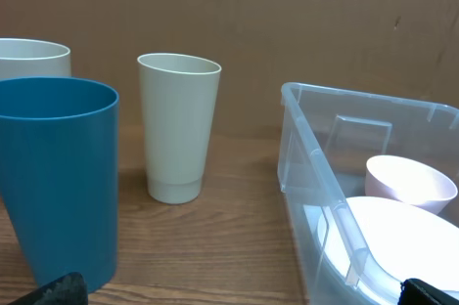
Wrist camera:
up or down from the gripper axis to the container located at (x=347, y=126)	down
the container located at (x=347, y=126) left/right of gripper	right
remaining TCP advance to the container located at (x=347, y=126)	40.6 centimetres
